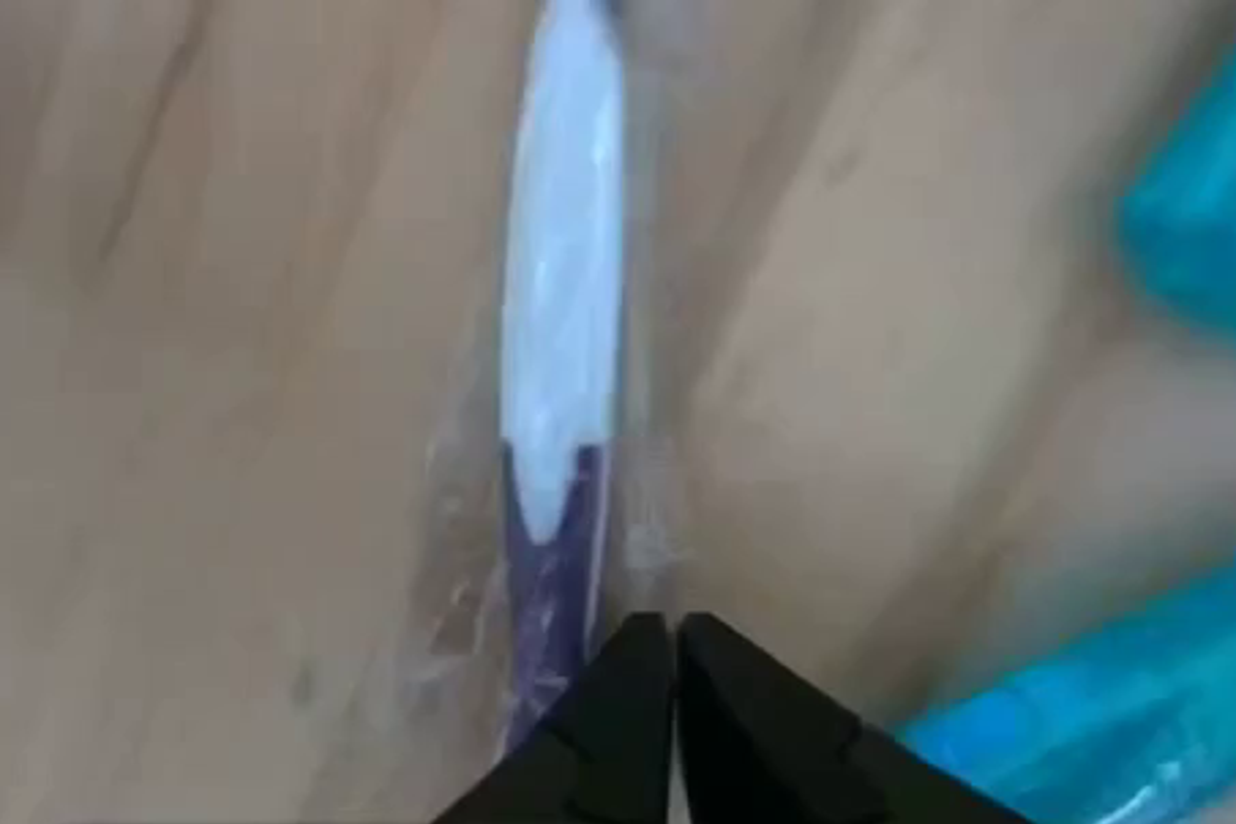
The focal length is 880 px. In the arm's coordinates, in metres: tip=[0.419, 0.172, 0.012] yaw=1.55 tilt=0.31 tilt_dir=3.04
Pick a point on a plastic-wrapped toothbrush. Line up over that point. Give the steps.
Plastic-wrapped toothbrush: pixel (557, 435)
Where the gripper would land: (663, 635)
Offset right in the image ≈ -0.014 m
Offset up in the image ≈ 0.026 m
Image right, in the arm's axes = (cos(yaw), sin(yaw)) = (cos(1.55), sin(1.55)) = (0.021, 1.000)
Image up, in the arm's axes = (-sin(yaw), cos(yaw)) = (-1.000, 0.021)
Move = offset right · image right + offset up · image up = -0.014 · (0.021, 1.000) + 0.026 · (-1.000, 0.021) = (-0.026, -0.013) m
New position = tip + move = (0.419, 0.172) + (-0.026, -0.013) = (0.393, 0.159) m
Length of the move = √((-0.026)² + (-0.013)²) = 0.029 m
Lined up already (within 0.02 m)? 0.029 ≥ 0.02, so no
